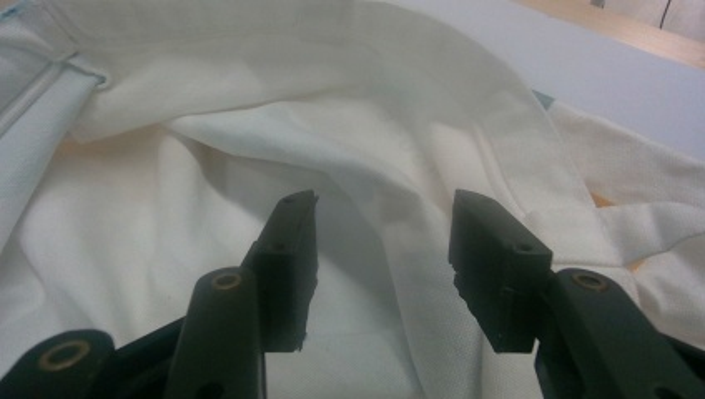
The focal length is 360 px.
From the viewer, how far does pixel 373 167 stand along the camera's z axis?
146mm

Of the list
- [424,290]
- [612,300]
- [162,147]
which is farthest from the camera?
[162,147]

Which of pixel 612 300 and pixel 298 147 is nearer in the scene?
pixel 612 300

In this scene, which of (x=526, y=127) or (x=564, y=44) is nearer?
(x=526, y=127)

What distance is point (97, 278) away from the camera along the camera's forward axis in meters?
0.152

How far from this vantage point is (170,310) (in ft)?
0.500

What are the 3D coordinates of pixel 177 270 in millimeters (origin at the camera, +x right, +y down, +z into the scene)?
(-79, 32, 162)

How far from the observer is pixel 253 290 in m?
0.067

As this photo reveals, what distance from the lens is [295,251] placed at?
75mm

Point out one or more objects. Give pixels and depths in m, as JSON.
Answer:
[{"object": "bag", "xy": [251, 150], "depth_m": 0.169}]

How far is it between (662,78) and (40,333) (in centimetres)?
41.7

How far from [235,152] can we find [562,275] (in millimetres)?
149

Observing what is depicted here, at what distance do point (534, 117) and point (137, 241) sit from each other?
194mm

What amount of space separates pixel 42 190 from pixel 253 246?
153 millimetres

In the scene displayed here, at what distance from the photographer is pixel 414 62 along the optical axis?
0.187 m

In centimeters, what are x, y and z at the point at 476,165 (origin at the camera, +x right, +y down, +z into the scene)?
(6.0, -1.6, 17.4)

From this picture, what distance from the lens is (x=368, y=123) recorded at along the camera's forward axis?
203 millimetres

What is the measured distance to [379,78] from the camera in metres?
0.212
